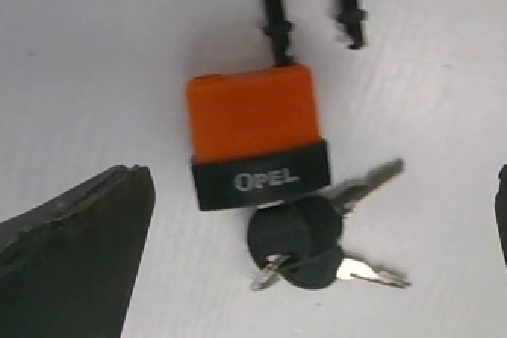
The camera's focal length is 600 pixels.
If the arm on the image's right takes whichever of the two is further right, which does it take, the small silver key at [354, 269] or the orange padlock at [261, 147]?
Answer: the small silver key
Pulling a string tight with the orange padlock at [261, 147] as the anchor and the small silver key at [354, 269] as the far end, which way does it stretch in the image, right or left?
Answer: right
